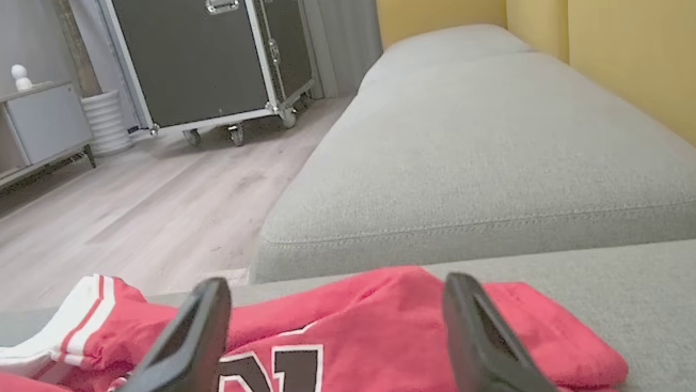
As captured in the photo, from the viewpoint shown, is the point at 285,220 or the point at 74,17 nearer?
the point at 285,220

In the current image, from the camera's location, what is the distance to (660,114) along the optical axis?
2.709 ft

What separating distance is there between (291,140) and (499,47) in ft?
3.971

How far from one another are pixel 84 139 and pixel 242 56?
42.03 inches

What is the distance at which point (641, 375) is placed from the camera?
24.6 cm

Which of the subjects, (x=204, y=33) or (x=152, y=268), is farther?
(x=204, y=33)

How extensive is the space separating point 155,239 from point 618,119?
138.5 centimetres

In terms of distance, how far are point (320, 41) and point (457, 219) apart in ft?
10.702

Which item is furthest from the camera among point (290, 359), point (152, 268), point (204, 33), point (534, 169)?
point (204, 33)

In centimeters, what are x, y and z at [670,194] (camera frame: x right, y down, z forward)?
(32.6, 0.0, 53.9)

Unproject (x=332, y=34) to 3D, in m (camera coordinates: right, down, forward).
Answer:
(-0.107, -1.066, 3.621)

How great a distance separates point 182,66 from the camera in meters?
2.653

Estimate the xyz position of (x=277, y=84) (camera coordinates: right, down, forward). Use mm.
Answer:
(-360, -555, 2705)

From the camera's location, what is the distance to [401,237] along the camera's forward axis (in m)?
0.576

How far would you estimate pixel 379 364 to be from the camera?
0.228 meters

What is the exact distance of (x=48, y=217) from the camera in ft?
7.151

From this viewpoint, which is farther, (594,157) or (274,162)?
(274,162)

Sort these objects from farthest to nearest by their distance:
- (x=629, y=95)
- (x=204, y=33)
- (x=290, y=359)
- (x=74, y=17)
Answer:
1. (x=74, y=17)
2. (x=204, y=33)
3. (x=629, y=95)
4. (x=290, y=359)

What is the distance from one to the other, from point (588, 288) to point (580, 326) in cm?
8.5

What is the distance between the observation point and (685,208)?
0.530 m

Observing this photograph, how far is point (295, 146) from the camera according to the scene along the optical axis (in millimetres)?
2506

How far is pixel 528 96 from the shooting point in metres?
0.939

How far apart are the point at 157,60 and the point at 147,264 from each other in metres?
1.500
